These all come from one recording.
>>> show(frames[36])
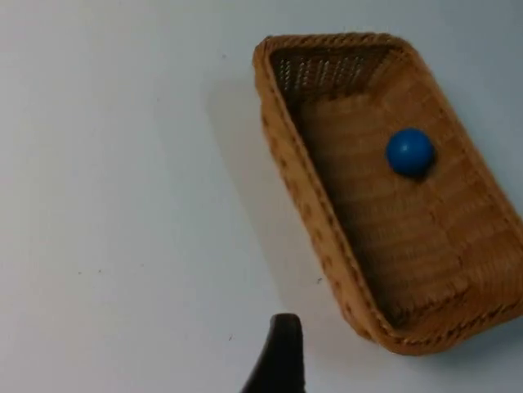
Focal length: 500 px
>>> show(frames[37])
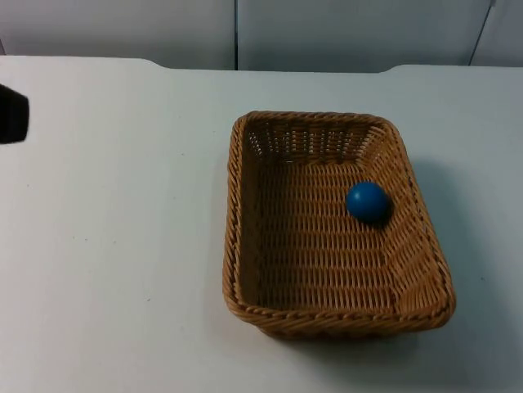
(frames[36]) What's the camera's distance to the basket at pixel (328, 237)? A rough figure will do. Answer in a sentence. The basket at pixel (328, 237) is at a depth of 40cm.
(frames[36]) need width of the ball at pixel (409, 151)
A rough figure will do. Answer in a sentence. Measured across, the ball at pixel (409, 151) comes to 5cm.
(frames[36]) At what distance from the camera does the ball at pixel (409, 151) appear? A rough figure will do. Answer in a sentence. The photo places the ball at pixel (409, 151) at a depth of 49cm.
